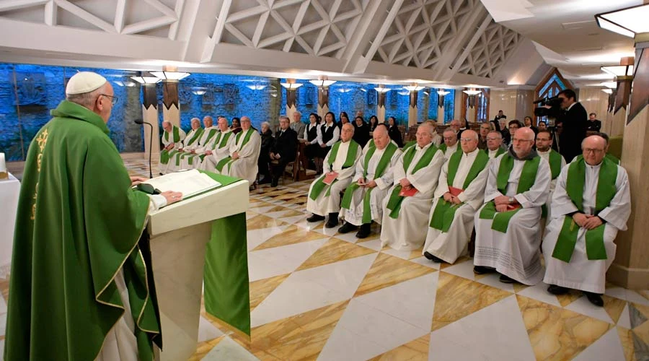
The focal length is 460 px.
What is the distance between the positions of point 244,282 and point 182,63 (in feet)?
28.5

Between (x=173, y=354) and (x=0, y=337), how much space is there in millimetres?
1528

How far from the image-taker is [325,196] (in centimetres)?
640

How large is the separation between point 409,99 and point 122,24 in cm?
1678

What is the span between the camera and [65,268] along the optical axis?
6.91ft

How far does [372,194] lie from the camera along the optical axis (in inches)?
231

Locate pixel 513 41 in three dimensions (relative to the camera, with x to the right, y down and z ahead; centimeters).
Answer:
(861, -632, 2102)

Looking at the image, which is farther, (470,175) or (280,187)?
(280,187)

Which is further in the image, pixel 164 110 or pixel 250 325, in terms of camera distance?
pixel 164 110

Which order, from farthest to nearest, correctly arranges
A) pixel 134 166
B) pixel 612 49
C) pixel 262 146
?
pixel 134 166 → pixel 262 146 → pixel 612 49

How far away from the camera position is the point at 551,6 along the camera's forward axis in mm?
5258

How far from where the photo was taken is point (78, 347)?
217 cm

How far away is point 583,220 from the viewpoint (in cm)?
401

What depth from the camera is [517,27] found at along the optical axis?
21.8 feet

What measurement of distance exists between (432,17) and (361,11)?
339 centimetres

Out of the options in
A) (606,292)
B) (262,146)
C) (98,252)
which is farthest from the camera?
(262,146)

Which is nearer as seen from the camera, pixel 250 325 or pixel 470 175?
pixel 250 325

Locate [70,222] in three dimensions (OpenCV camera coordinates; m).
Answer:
(-1.15, 0.19, 2.09)

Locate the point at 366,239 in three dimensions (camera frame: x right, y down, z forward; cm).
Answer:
(53, 74, 580)

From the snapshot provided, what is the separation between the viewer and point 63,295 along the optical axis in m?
2.22

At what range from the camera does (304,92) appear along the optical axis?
1930 centimetres

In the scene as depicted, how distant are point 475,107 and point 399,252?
71.3 ft

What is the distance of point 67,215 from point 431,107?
25045mm
